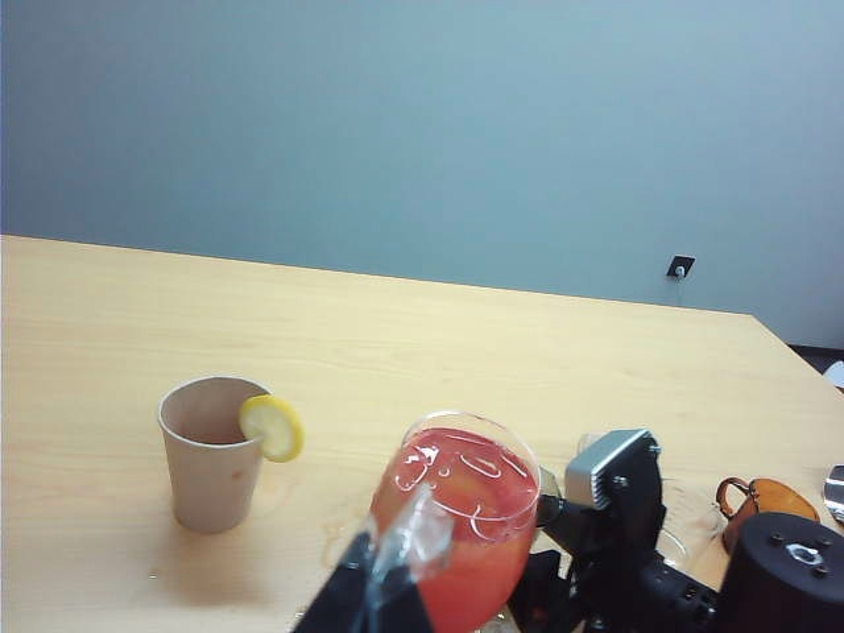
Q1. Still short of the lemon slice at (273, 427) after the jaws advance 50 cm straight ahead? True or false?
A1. False

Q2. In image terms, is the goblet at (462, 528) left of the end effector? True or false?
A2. False

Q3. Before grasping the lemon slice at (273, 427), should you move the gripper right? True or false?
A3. False

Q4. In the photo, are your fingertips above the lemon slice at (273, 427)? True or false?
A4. False

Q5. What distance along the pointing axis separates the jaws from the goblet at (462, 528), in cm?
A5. 10.9 cm

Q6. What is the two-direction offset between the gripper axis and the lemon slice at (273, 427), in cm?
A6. Left 9.7 cm, down 17.3 cm

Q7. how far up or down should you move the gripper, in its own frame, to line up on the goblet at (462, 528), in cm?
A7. Down 11.5 cm

